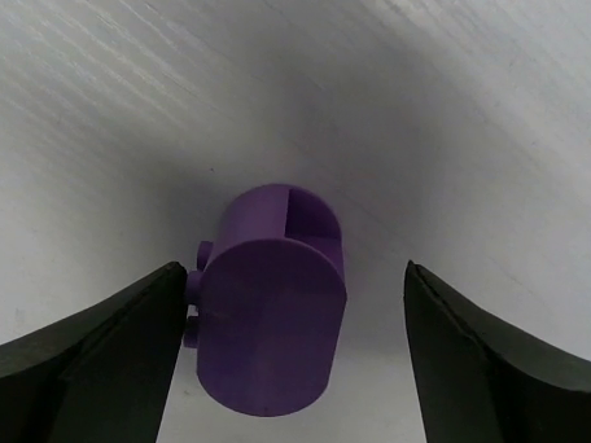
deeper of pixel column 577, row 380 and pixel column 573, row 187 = pixel column 573, row 187
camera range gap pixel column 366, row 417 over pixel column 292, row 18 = 69 mm
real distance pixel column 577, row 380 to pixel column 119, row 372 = 79 mm
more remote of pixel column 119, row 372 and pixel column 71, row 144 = pixel column 71, row 144
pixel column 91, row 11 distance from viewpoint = 131 mm
